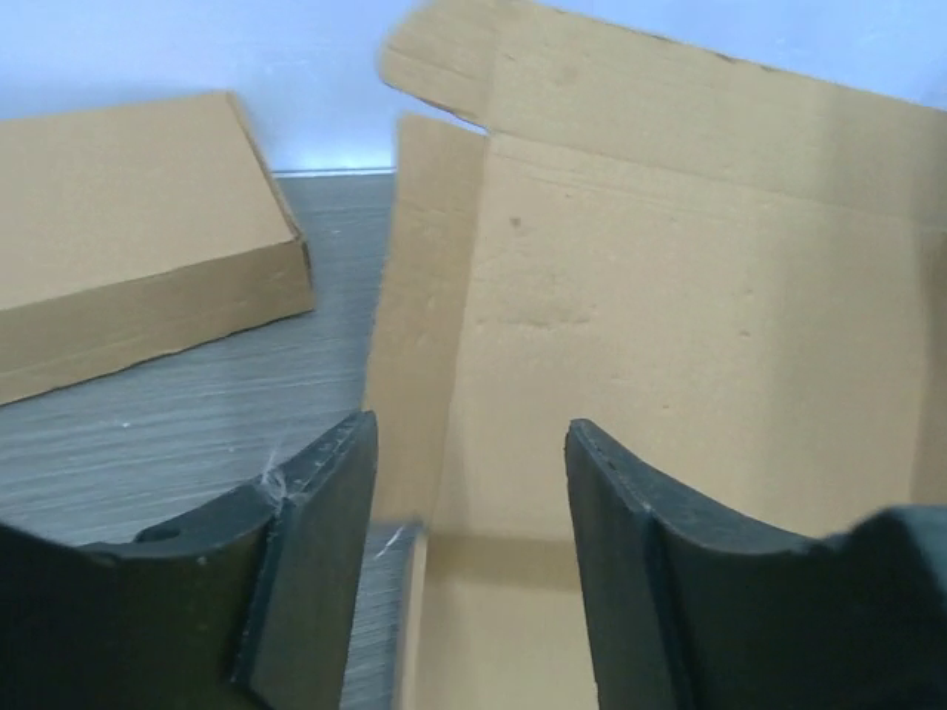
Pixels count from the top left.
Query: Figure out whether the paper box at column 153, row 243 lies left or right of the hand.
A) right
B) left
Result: B) left
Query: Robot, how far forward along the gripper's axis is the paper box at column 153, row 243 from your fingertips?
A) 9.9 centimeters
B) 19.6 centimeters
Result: B) 19.6 centimeters
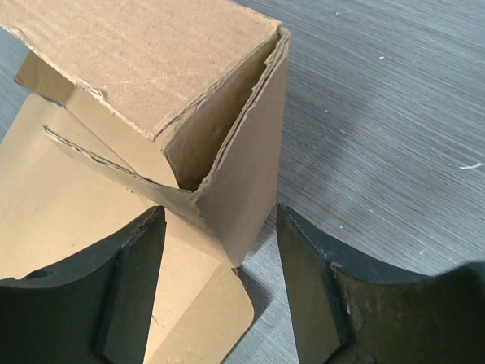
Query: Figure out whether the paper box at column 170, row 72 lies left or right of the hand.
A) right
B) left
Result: B) left
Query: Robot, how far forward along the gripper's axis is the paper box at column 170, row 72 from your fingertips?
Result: 0.6 centimeters
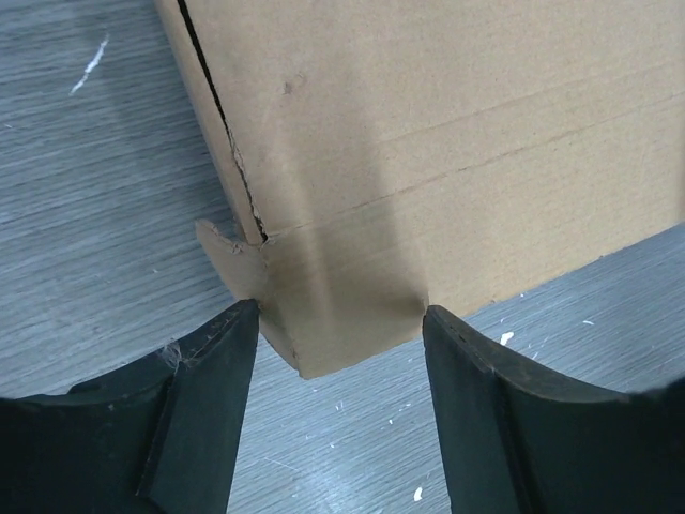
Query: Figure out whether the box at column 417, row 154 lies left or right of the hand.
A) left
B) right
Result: B) right
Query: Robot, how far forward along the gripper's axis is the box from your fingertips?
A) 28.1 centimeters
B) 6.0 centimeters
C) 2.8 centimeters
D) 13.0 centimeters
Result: C) 2.8 centimeters
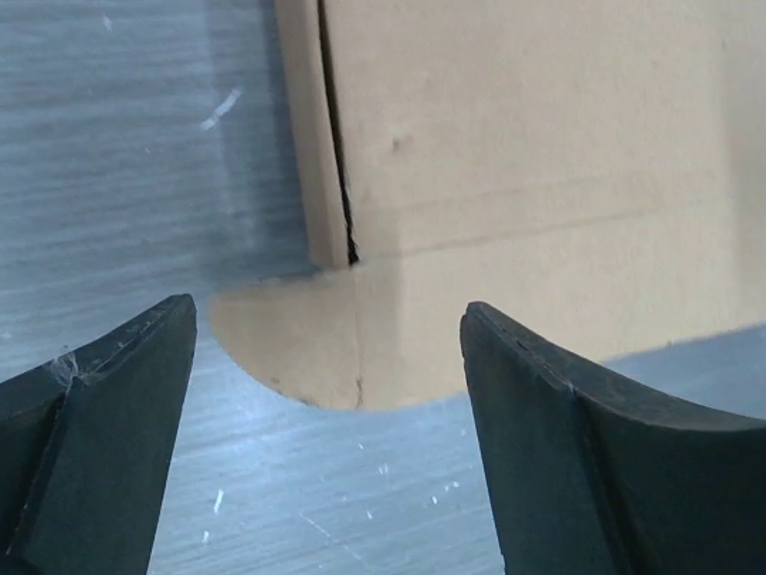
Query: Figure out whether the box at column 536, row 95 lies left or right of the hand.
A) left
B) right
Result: B) right
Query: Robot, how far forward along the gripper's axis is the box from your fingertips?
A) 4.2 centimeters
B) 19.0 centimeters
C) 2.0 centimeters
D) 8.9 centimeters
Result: D) 8.9 centimeters
